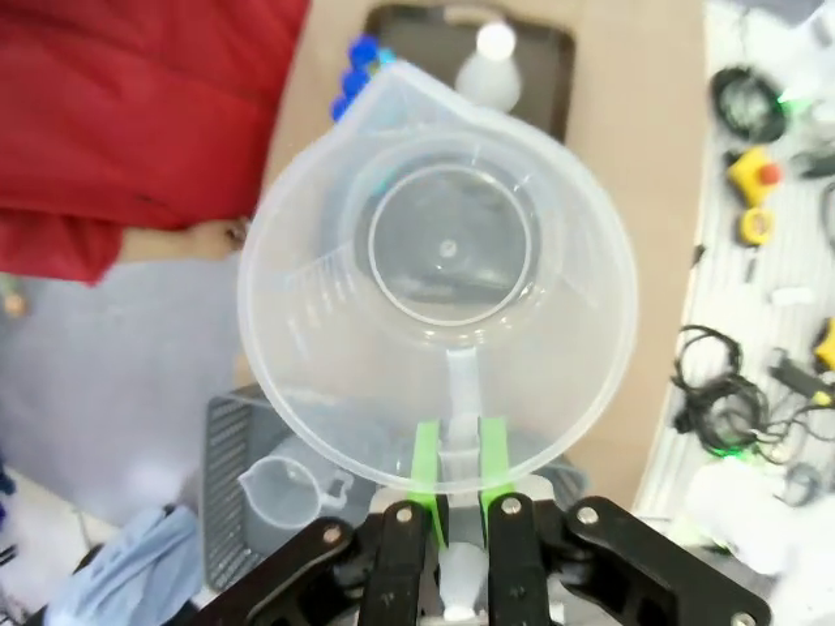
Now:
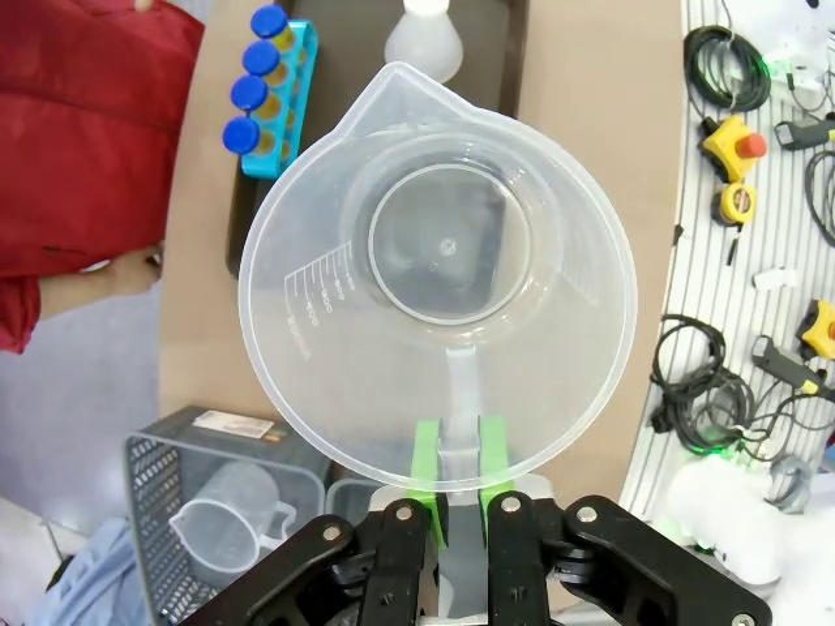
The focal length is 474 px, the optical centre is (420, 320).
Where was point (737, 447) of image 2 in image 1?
[753, 451]
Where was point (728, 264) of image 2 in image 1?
[747, 281]
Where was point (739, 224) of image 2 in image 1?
[756, 246]
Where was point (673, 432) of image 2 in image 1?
[694, 434]
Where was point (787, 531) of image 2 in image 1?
[795, 522]
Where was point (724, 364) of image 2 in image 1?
[741, 373]
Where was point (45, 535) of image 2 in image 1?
[75, 523]
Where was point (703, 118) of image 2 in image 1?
[726, 149]
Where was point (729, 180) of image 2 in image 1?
[749, 205]
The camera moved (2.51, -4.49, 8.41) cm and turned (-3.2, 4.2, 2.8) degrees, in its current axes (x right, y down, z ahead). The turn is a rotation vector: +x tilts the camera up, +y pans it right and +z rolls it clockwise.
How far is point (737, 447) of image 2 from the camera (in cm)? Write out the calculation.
Match in image 1: (753, 451)
Lens distortion: too large to triangulate
Depth ≈ 63.2 cm
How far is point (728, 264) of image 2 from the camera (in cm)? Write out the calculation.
Match in image 1: (747, 281)
Lens distortion: too large to triangulate
Depth ≈ 63.9 cm
